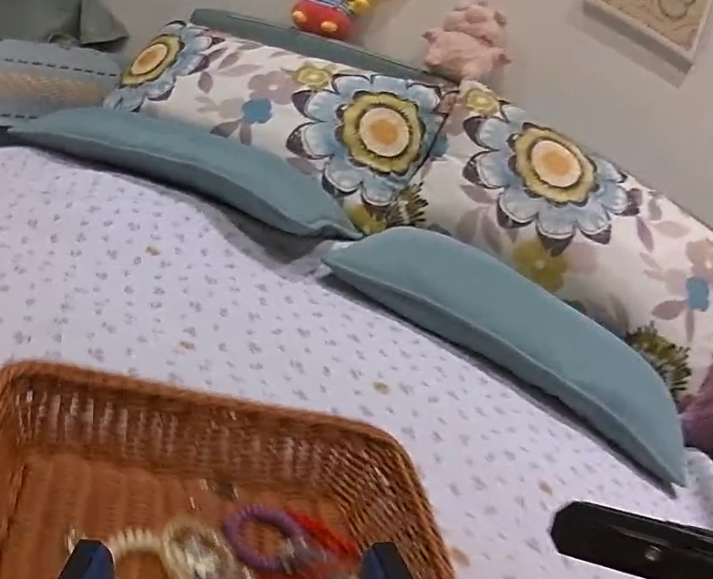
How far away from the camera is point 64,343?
450 millimetres

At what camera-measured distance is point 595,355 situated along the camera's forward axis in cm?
79.6

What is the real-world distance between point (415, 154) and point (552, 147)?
0.265 meters

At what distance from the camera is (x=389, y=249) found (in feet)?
2.804

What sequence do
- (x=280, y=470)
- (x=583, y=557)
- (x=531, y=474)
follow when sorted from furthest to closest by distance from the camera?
(x=531, y=474)
(x=280, y=470)
(x=583, y=557)

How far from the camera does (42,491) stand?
0.287m

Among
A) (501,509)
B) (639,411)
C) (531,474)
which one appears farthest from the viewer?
(639,411)

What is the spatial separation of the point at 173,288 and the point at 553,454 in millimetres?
515

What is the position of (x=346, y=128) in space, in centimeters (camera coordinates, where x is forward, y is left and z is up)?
(104.4, 1.0, 30.6)

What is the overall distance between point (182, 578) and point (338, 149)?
0.881 meters

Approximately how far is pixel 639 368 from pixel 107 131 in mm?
967

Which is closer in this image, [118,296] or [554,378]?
[118,296]

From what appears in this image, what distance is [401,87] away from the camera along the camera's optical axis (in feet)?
3.577

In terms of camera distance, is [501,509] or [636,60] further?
[636,60]

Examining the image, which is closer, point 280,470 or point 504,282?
point 280,470

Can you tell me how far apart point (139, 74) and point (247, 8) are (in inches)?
16.45

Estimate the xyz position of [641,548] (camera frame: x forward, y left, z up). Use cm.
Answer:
(15.6, -9.9, -7.8)

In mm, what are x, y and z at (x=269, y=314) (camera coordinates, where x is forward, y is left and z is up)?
(690, 106, -31)

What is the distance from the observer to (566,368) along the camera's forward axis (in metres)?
0.768

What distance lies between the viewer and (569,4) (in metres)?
1.167

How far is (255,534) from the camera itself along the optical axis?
319mm

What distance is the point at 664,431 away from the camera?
742mm

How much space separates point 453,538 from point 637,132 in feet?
3.619
